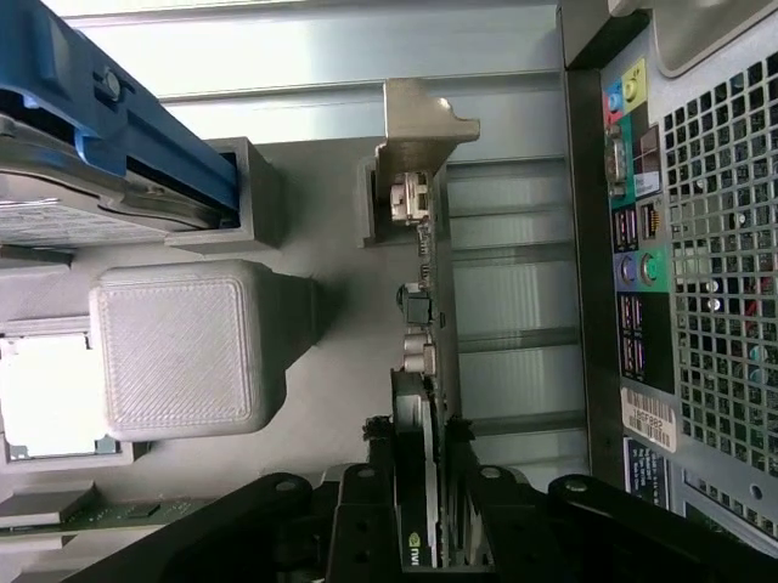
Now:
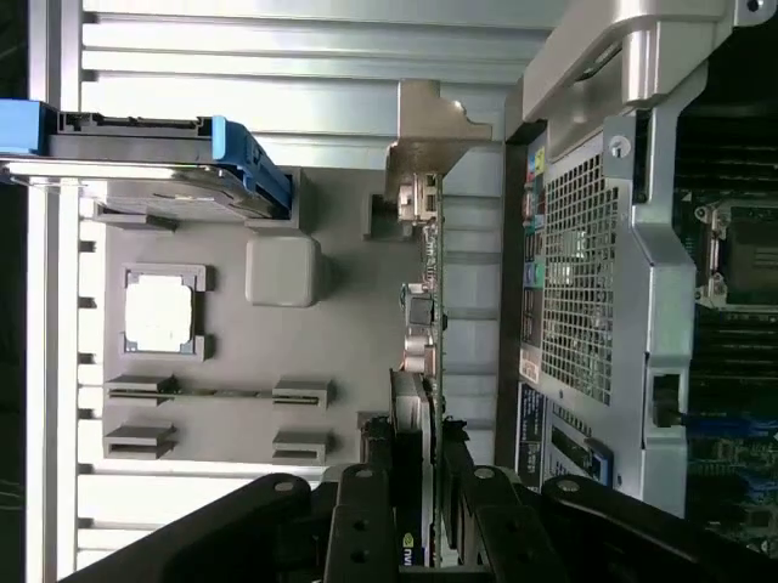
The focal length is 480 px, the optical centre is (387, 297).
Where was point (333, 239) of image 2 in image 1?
[316, 251]
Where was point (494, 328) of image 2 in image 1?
[573, 356]
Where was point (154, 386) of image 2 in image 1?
[56, 516]
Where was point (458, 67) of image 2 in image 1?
out of view
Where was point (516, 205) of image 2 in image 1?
[593, 165]
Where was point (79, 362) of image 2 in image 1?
out of view
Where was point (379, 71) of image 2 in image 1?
out of view
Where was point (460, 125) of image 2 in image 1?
moved
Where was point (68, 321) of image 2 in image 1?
out of view
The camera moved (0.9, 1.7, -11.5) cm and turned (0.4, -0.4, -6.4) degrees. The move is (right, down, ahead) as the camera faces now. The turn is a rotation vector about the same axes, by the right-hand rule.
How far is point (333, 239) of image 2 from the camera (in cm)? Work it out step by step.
In image 1: (316, 251)
Lens distortion: small
With the camera's turn undone = (316, 251) rotated by (-0.4, 0.4, 6.4) degrees = (325, 247)
Disparity in x = 325 - 333 = -8 px, too small to triangulate
Depth by eye ~ 33.1 cm
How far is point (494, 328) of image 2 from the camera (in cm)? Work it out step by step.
In image 1: (573, 356)
Lens distortion: small
With the camera's turn undone = (573, 356) rotated by (-0.4, 0.4, 6.4) degrees = (569, 380)
Disparity in x = 569 - 494 = 75 px
Pixels from centre = 569 - 387 = 182 px
Depth = (focal length * move right - pixels from centre * move ahead) / disparity = (480 * 0.9 - 182 * (-11.5)) / 75 = (432 - (-2093)) / 75 = 2525 / 75 = 33.7 cm
